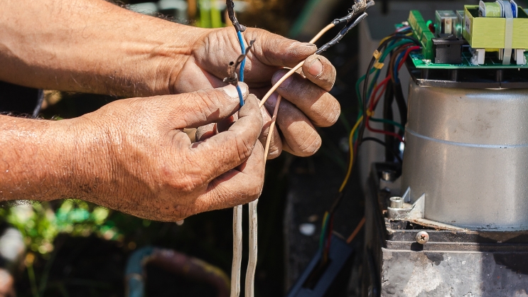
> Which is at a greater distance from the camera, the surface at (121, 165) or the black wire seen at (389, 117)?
The black wire seen at (389, 117)
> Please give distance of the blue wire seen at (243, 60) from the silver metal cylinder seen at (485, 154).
6.9 inches
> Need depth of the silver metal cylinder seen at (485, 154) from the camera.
26.8 inches
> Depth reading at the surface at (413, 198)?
28.2 inches
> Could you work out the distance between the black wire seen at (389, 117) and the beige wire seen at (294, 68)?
4.3 inches
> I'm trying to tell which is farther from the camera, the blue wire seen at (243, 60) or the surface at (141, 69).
The surface at (141, 69)
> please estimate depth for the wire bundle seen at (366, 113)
30.6 inches
